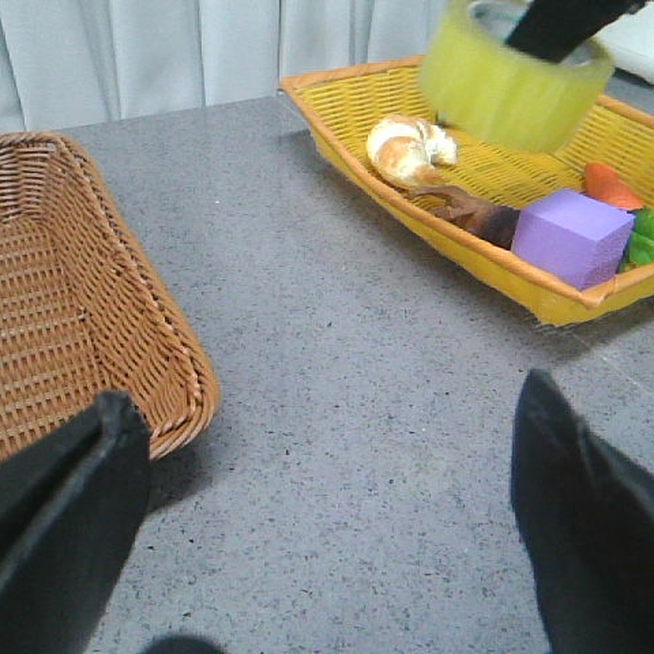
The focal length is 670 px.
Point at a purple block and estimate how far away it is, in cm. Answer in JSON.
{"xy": [571, 236], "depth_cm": 45.5}
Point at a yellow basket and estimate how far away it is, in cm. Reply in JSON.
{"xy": [455, 239], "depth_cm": 47.3}
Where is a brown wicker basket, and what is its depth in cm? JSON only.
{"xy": [21, 301], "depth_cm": 45.4}
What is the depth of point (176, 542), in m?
0.339
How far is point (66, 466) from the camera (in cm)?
8.6
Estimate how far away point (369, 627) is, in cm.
31.3
